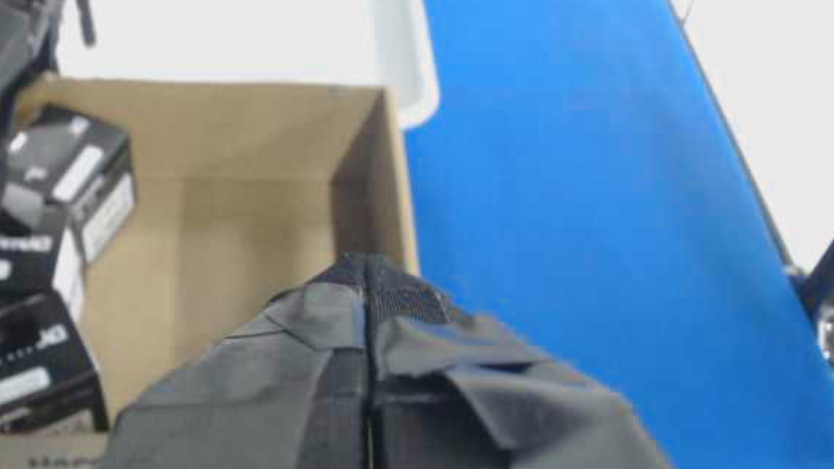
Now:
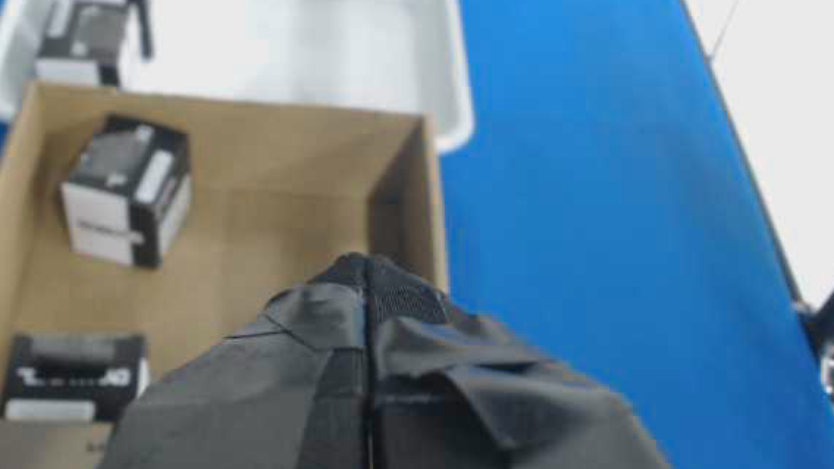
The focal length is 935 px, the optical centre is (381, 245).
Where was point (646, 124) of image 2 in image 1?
[620, 89]
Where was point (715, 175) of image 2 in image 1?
[695, 139]
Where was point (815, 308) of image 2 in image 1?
[807, 270]
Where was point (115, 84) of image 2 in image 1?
[52, 71]
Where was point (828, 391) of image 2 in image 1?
[827, 356]
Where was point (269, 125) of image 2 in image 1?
[218, 106]
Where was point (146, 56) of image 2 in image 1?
[87, 41]
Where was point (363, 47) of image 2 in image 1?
[319, 23]
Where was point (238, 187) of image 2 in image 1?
[191, 175]
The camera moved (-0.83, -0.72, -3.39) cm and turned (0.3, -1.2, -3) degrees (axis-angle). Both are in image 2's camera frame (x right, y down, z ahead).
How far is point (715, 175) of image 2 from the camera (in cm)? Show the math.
Same point in image 1: (695, 139)
Lens distortion: small
Corrected for the turn = (695, 139) rotated by (-0.3, 1.2, 3) degrees = (722, 160)
Disparity in y = 160 − 175 = -15 px
Pixels from centre = 160 − 245 = -85 px
Depth = (focal length × move down − pixels from centre × move ahead) / disparity = (935 × (-0.72) − (-85) × (-3.39)) / (-15) = (-673.2 − 288.15) / (-15) = -961.35 / (-15) = 64.1 cm
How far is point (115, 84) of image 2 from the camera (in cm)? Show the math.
Same point in image 1: (52, 71)
Lens distortion: small
Corrected for the turn = (52, 71) rotated by (-0.3, 1.2, 3) degrees = (83, 61)
Disparity in x = 83 − 115 = -32 px
Pixels from centre = 83 − 381 = -298 px
Depth = (focal length × move right − pixels from centre × move ahead) / disparity = (935 × (-0.83) − (-298) × (-3.39)) / (-32) = (-776.05 − 1010.22) / (-32) = -1786.27 / (-32) = 55.8 cm
